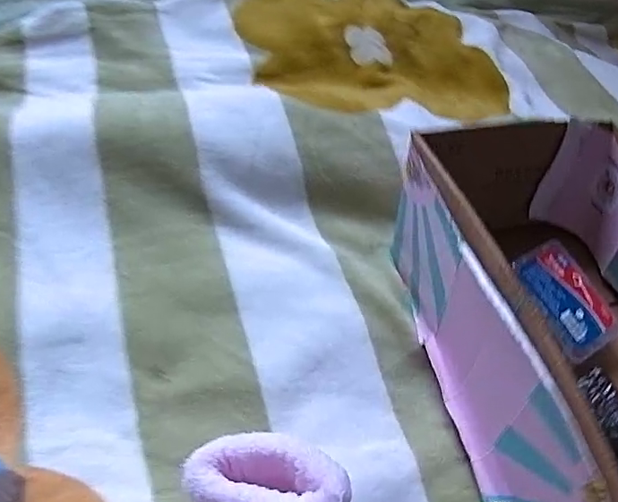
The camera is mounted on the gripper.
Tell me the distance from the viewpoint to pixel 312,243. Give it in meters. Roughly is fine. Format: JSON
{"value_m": 0.36}
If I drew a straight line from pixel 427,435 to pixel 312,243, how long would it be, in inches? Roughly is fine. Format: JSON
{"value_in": 6}
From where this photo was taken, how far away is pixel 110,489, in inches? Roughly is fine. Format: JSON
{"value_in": 10}
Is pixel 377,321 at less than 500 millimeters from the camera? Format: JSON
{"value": true}
